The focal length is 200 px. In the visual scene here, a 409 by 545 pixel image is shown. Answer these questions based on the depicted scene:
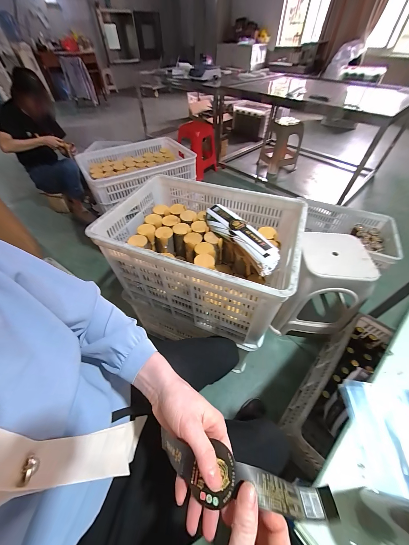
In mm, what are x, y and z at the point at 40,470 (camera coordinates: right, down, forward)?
(-168, 204, 203)

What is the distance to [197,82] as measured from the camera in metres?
1.998

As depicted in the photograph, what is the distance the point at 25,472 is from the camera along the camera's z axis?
0.190m

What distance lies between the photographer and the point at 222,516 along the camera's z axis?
0.211 metres

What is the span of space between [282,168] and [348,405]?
2.382 m

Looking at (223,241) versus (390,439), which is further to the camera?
(223,241)

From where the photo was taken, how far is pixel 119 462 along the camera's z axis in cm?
31.6

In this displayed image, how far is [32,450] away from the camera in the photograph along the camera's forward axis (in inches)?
7.99

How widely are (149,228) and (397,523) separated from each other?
84.2 cm

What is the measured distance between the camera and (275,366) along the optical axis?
100.2 cm

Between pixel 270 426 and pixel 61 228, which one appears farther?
pixel 61 228

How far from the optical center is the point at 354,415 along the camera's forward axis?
0.385 m

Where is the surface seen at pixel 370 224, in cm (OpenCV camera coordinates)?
(103.9, -30.1, 124.1)

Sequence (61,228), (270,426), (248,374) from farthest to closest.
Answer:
1. (61,228)
2. (248,374)
3. (270,426)

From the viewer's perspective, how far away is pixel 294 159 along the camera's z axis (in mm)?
2195

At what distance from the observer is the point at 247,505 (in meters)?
0.201

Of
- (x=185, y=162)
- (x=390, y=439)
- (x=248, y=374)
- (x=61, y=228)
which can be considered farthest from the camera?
(x=61, y=228)

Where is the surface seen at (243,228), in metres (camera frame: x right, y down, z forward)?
(0.132, -0.151, 0.677)

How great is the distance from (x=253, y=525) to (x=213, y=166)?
2587 millimetres

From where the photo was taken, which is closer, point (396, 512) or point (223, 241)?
point (396, 512)

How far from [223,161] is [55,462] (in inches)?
102.96

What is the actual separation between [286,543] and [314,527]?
18.1 centimetres

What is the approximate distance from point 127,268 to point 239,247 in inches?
14.99
